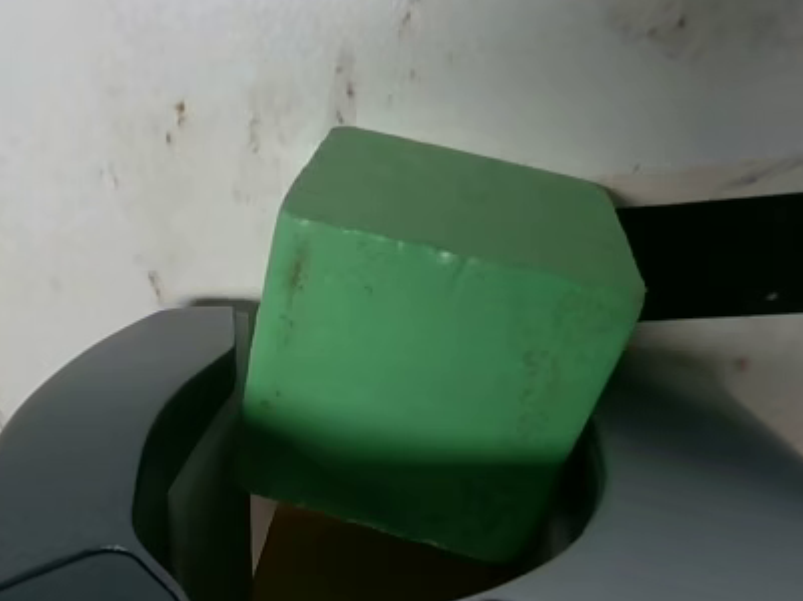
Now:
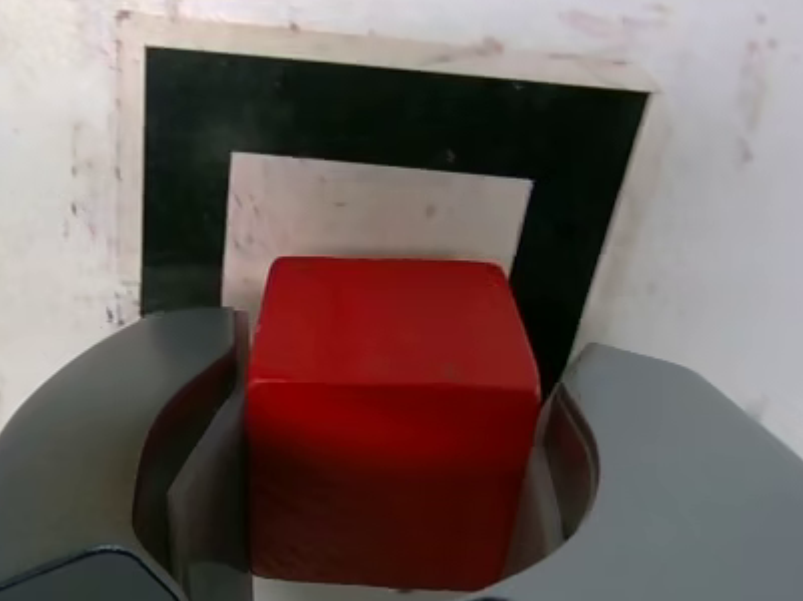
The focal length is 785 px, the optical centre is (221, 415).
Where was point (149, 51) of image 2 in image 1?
hidden
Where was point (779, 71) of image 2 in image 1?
out of view
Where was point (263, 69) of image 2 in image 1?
hidden
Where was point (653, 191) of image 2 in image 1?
out of view
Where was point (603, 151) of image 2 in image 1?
out of view
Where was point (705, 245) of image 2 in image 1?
out of view
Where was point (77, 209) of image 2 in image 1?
hidden
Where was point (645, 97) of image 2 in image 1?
out of view
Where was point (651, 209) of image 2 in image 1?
out of view
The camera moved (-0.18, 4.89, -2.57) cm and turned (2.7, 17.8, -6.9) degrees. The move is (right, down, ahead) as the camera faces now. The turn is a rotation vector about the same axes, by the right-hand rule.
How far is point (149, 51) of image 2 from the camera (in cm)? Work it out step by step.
Same point in image 1: hidden, so can't triangulate
Depth by eye ~ 15.0 cm
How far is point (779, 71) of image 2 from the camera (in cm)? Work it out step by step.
Same point in image 1: out of view, so can't triangulate
Depth by eye ~ 14.3 cm
